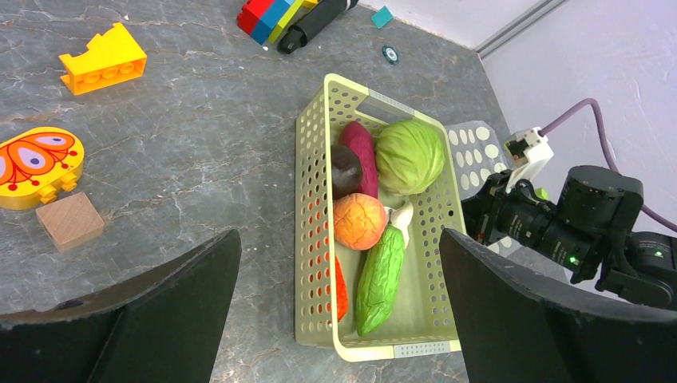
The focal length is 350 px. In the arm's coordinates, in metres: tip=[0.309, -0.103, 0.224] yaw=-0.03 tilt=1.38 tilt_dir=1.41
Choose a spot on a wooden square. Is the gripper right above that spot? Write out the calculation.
Wooden square: at (70, 219)
Where the gripper would land: (206, 300)
Gap right in the picture ≈ -0.111 m
Gap up in the picture ≈ 0.043 m
Picture right, in the arm's axes = (cos(yaw), sin(yaw)) = (cos(-0.03), sin(-0.03)) = (1.000, -0.030)
Picture up, in the arm's axes = (-sin(yaw), cos(yaw)) = (0.030, 1.000)
Move = gap right × picture right + gap up × picture up = -0.111 × (1.000, -0.030) + 0.043 × (0.030, 1.000) = (-0.110, 0.046) m
New position = tip + move = (0.309, -0.103) + (-0.110, 0.046) = (0.199, -0.057) m
Length of the move = √((-0.110)² + 0.046²) = 0.119 m
Lined up (within 0.02 m)? 0.119 ≥ 0.02, so no
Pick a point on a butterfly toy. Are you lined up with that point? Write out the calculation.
Butterfly toy: at (32, 163)
Where the gripper would land: (206, 300)
Gap right in the picture ≈ -0.142 m
Gap up in the picture ≈ 0.077 m
Picture right, in the arm's axes = (cos(yaw), sin(yaw)) = (cos(-0.03), sin(-0.03)) = (1.000, -0.030)
Picture up, in the arm's axes = (-sin(yaw), cos(yaw)) = (0.030, 1.000)
Move = gap right × picture right + gap up × picture up = -0.142 × (1.000, -0.030) + 0.077 × (0.030, 1.000) = (-0.140, 0.081) m
New position = tip + move = (0.309, -0.103) + (-0.140, 0.081) = (0.169, -0.022) m
Length of the move = √((-0.140)² + 0.081²) = 0.162 m
Lined up (within 0.02 m)? 0.162 ≥ 0.02, so no
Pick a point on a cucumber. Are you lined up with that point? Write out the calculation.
Cucumber: at (381, 275)
Where the gripper would land: (206, 300)
Gap right in the picture ≈ 0.174 m
Gap up in the picture ≈ 0.036 m
Picture right, in the arm's axes = (cos(yaw), sin(yaw)) = (cos(-0.03), sin(-0.03)) = (1.000, -0.030)
Picture up, in the arm's axes = (-sin(yaw), cos(yaw)) = (0.030, 1.000)
Move = gap right × picture right + gap up × picture up = 0.174 × (1.000, -0.030) + 0.036 × (0.030, 1.000) = (0.175, 0.031) m
New position = tip + move = (0.309, -0.103) + (0.175, 0.031) = (0.484, -0.072) m
Length of the move = √(0.175² + 0.031²) = 0.178 m
Lined up (within 0.02 m)? 0.178 ≥ 0.02, so no
